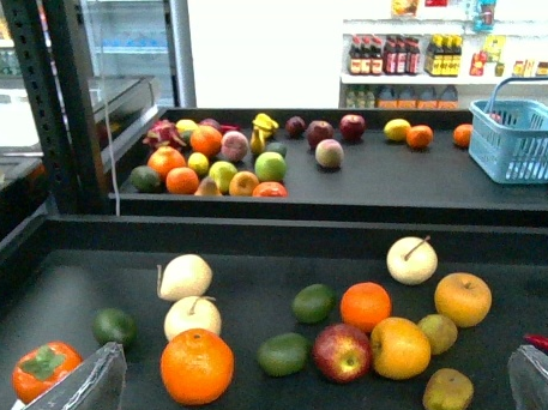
Seen from the camera, does reaching the red apple located at (342, 353) from its left put the hand between the persimmon located at (46, 369) and the red apple located at (342, 353)? -> Yes
Starting your eye at the red apple located at (342, 353) in the image and moving it to the persimmon located at (46, 369), does your gaze move left or right? -> Left
